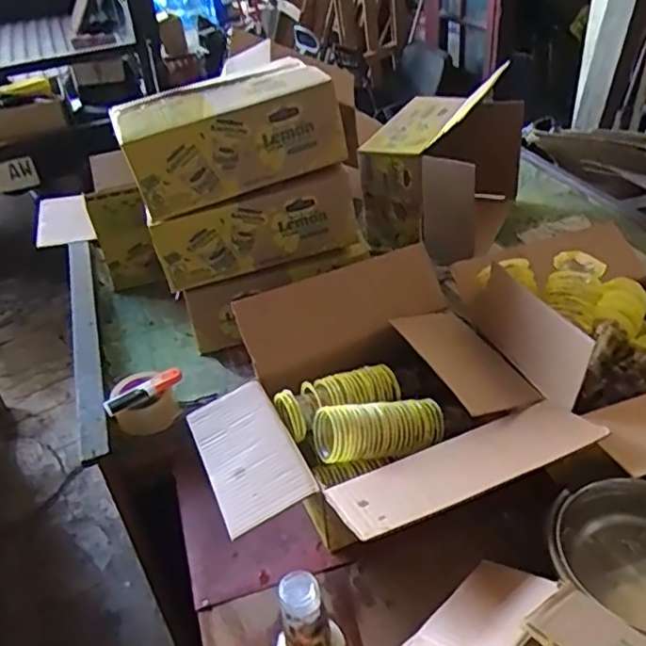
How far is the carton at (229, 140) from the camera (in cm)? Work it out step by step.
Edges: (127, 164), (338, 103)
True span ~ 36.1 cm
Span in pixels = sqrt((338 - 127)**2 + (164 - 103)**2) = 220 px
Focal length ~ 630 px
Depth = focal length * true span / span in pixels = 630 * 36.1 / 220 = 103.4 cm
